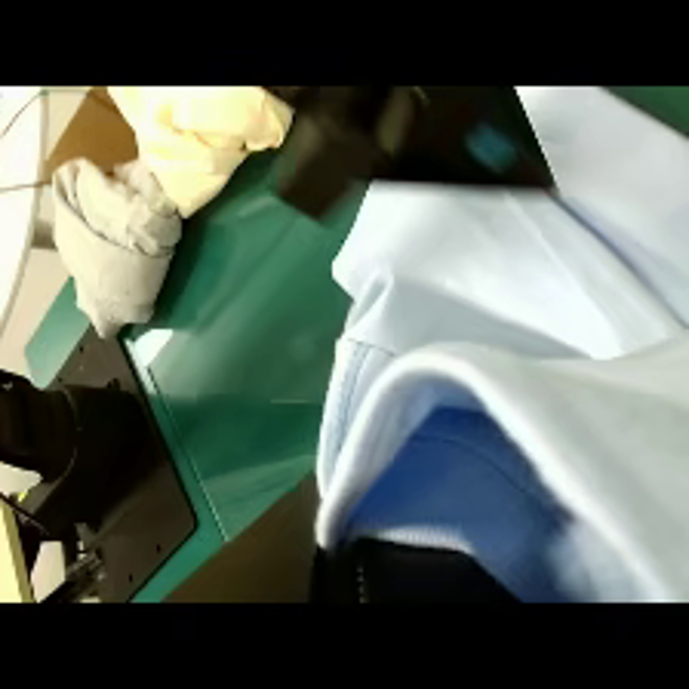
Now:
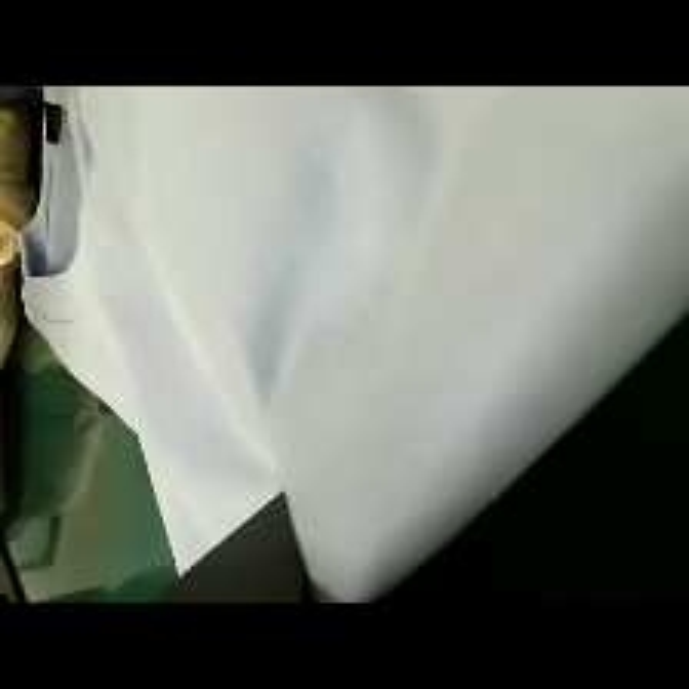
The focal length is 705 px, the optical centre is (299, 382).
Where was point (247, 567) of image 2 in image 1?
on the gripper
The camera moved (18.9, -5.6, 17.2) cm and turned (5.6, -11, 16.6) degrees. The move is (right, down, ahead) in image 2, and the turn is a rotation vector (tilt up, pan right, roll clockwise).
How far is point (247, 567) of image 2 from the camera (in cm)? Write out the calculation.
Match in image 1: it moves with the camera, so can't triangulate
Depth ≈ 11.4 cm
